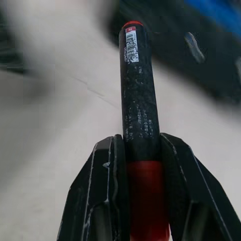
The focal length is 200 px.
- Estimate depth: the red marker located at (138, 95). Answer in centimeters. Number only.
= 9.7
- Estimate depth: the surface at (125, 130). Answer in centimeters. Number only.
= 9.3
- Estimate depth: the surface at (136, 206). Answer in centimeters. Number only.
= 7.5
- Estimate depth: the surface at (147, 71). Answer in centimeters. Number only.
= 10.5
